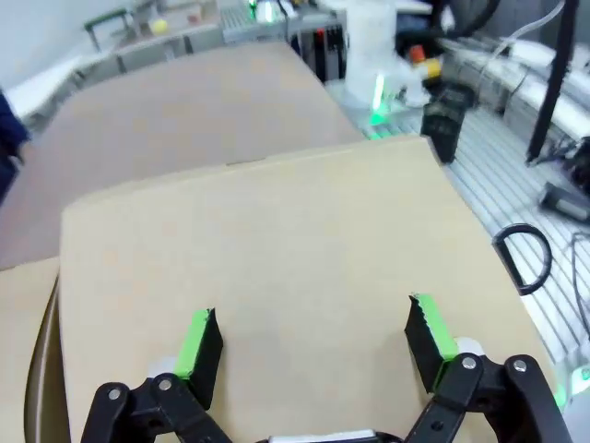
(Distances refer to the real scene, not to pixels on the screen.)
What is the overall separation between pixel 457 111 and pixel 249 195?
53.5 cm

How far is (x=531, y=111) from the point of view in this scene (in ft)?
2.012

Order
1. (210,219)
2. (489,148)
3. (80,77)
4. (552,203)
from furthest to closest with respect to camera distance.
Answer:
1. (80,77)
2. (489,148)
3. (552,203)
4. (210,219)

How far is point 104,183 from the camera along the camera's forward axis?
0.402m

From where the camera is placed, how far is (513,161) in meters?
0.599

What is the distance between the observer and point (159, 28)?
4.411 ft

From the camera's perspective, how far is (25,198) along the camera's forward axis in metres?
0.402

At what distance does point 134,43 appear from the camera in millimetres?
1276

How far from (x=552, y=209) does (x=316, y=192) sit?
0.560 meters

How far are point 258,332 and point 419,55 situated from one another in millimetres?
880

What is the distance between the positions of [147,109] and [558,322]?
2.482 feet

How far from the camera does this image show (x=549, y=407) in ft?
0.204

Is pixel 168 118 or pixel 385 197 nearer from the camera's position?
pixel 385 197

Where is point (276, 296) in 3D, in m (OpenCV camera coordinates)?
(-0.009, 0.033, 0.154)

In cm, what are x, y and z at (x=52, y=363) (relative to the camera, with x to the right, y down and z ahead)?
(-14.7, 8.3, 15.2)

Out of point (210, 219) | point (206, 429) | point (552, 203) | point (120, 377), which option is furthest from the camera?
point (552, 203)

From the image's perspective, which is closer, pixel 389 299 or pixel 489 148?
pixel 389 299

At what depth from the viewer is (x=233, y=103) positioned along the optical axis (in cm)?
51.9

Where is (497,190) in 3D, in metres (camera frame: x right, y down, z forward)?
(0.380, -0.067, 0.547)

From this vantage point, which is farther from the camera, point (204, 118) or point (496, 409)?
point (204, 118)

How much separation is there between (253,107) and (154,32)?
129.1cm

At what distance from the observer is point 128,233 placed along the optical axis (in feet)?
0.600

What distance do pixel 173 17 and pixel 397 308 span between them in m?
1.878
